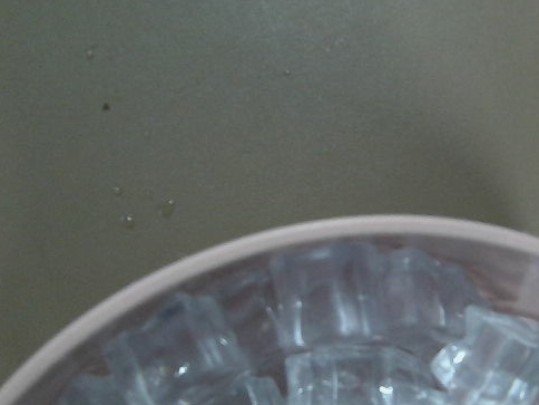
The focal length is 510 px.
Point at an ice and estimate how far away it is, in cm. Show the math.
Position in the image: (342, 384)
Edge pixels: (287, 385), (429, 385)
Apparent size = 429 − 287 = 142 px
True size ≈ 3.9 cm
Depth = focal length × true size / apparent size = 510 × 3.9 / 142 = 14.0 cm
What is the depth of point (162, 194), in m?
0.188
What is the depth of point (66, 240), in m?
0.186
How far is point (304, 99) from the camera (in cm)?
18.9
